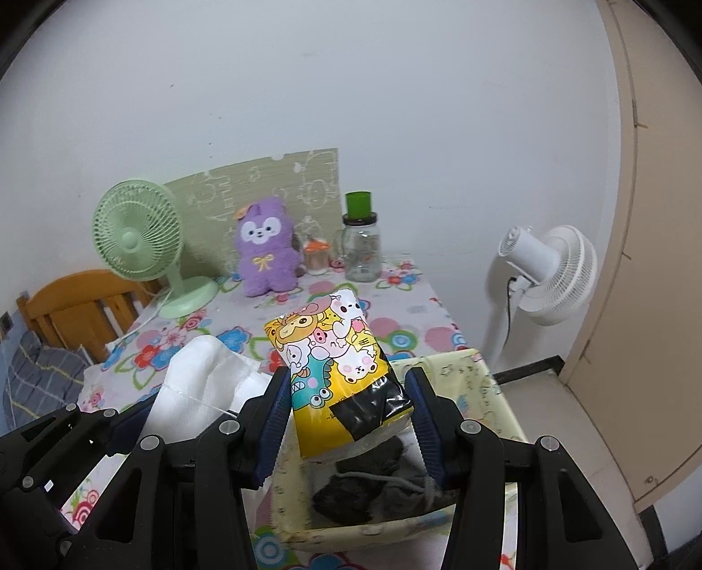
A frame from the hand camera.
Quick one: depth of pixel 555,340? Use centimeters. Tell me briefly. Pixel 555,340 appears at a camera distance of 102.8 cm.
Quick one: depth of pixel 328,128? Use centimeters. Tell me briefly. Pixel 328,128 appears at a camera distance of 56.8 cm.
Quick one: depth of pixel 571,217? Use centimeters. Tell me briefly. Pixel 571,217 appears at a camera distance of 71.9 cm.
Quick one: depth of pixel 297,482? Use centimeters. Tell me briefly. Pixel 297,482 appears at a camera distance of 17.8 cm.
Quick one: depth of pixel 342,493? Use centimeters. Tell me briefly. Pixel 342,493 appears at a camera distance of 18.9 cm.
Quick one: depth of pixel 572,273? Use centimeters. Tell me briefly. Pixel 572,273 appears at a camera distance of 49.9 cm.
